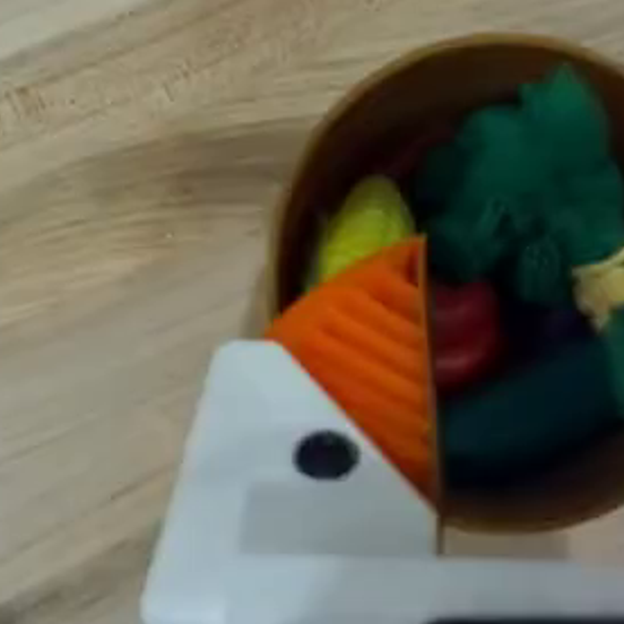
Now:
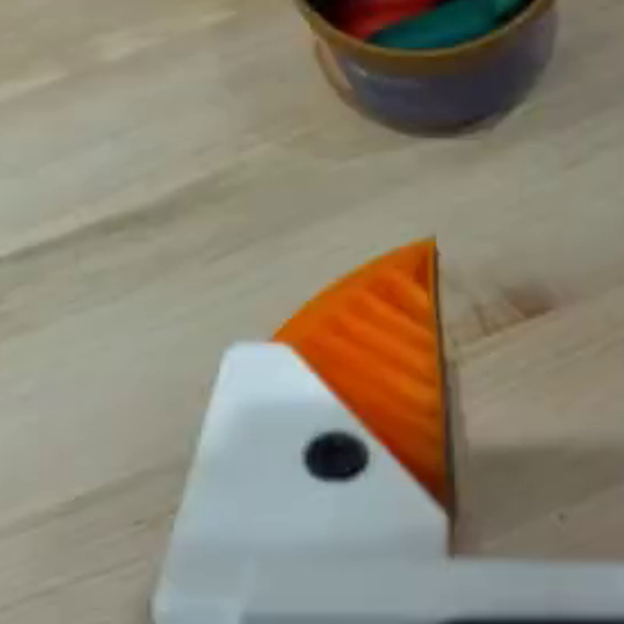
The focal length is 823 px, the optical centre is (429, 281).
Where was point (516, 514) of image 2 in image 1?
out of view
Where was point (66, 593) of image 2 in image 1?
out of view
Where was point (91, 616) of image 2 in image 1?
out of view
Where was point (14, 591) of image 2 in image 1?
out of view
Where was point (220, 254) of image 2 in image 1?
out of view
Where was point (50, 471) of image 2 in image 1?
out of view
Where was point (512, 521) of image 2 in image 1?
out of view
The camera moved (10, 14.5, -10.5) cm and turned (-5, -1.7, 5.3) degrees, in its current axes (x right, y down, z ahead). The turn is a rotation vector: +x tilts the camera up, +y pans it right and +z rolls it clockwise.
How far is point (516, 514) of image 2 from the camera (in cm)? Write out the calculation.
Match in image 1: out of view, so can't triangulate
Estimated depth ≈ 34.8 cm
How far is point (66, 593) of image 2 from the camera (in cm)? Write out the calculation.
Match in image 1: out of view, so can't triangulate
Estimated depth ≈ 43.0 cm
